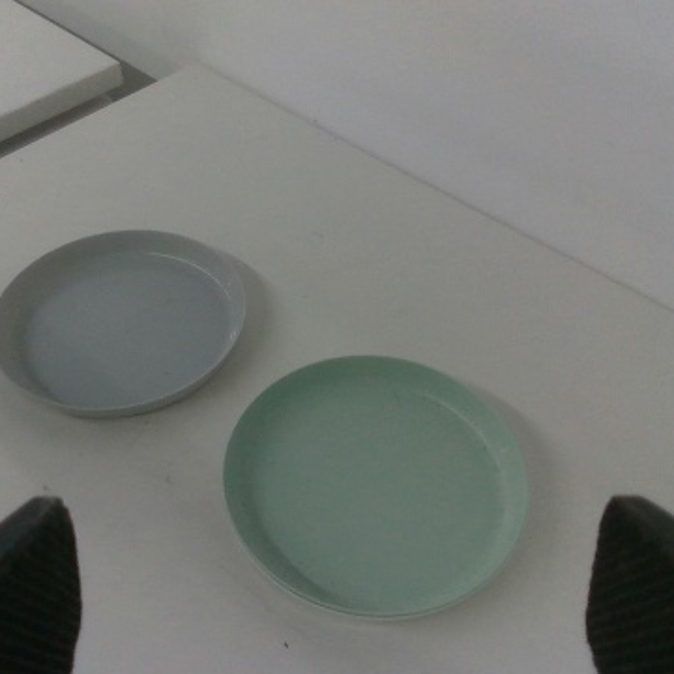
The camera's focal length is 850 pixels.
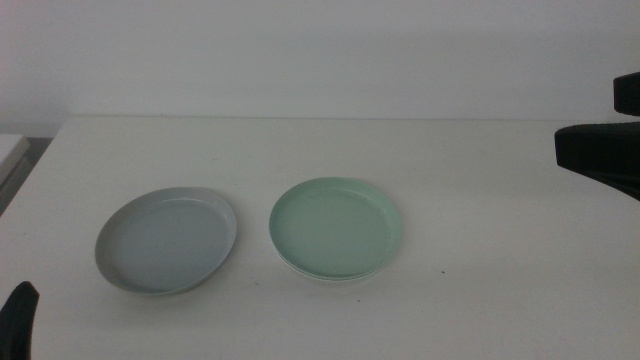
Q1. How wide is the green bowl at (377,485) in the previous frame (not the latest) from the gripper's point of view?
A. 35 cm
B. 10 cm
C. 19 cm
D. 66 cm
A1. C. 19 cm

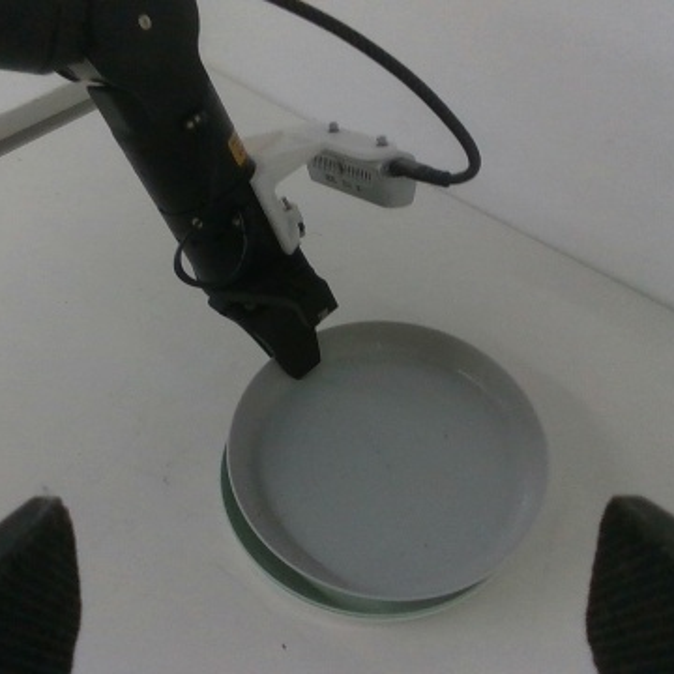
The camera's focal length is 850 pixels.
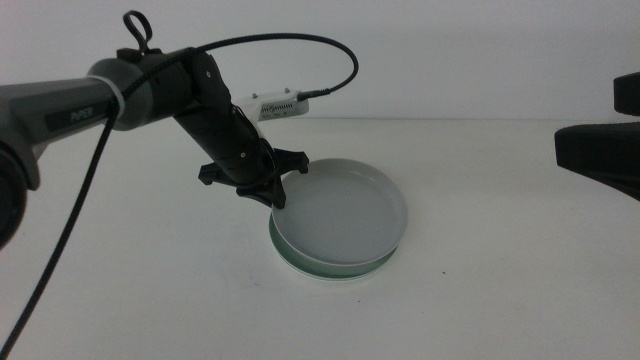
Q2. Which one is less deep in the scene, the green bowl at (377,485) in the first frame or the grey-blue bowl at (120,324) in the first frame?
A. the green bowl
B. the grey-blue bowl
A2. A. the green bowl

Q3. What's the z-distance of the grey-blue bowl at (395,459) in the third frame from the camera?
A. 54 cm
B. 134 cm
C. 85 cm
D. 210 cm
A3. A. 54 cm

